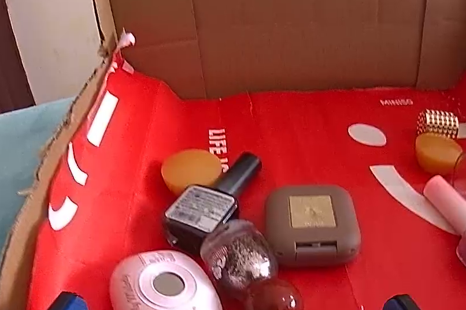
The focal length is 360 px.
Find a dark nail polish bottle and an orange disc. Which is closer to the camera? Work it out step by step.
Dark nail polish bottle: pixel (207, 202), depth: about 19.1 cm
Orange disc: pixel (190, 168), depth: about 22.0 cm
Depths: 19.1 < 22.0
Closer: dark nail polish bottle
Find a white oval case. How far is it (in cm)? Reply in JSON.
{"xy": [166, 302], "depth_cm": 13.8}
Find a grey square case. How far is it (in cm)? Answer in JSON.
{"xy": [312, 223], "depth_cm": 17.6}
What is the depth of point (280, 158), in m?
0.248
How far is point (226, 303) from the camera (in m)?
0.163
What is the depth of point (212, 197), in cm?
19.4
